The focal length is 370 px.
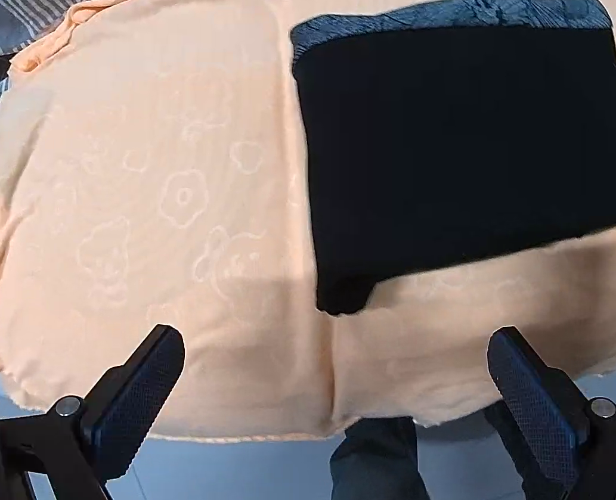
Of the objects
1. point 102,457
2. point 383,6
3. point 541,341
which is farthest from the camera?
point 383,6

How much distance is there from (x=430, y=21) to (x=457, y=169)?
4.28 inches

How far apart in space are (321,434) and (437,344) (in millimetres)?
157

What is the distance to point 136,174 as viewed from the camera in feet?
1.003

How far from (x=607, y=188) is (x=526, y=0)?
0.151m

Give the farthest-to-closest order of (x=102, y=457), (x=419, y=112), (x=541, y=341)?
1. (x=541, y=341)
2. (x=419, y=112)
3. (x=102, y=457)

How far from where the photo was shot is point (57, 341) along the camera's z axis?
30.7 centimetres

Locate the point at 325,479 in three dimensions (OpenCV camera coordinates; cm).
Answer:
(3.1, 54.5, 74.9)

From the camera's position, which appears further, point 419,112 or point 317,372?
point 317,372

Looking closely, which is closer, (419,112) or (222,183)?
(419,112)

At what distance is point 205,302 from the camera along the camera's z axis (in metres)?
0.292

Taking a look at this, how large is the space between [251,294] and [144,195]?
0.427 feet

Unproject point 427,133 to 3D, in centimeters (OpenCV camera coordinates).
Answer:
(7.2, -7.0, 20.6)

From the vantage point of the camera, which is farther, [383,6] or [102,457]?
[383,6]

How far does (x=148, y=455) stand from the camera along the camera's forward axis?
0.796m

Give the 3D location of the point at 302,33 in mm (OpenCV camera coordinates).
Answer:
(-7, -157, 235)

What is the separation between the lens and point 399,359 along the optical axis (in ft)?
0.919

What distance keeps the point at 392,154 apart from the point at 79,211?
0.292 meters

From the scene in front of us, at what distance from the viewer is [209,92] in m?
0.314

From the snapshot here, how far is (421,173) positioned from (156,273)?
226 mm

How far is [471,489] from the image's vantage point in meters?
0.694

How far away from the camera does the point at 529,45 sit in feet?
0.637

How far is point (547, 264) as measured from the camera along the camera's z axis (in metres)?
0.249
